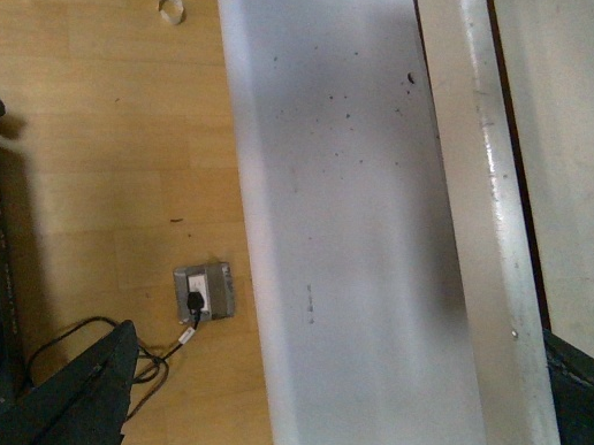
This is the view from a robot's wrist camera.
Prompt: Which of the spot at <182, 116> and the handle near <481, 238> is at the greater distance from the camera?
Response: the spot at <182, 116>

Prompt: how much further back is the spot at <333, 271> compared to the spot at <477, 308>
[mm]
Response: roughly 169 mm

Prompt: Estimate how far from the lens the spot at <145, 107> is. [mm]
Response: roughly 1012 mm

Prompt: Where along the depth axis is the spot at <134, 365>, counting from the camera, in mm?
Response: roughly 97 mm

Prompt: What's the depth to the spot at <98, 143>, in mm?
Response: roughly 963 mm

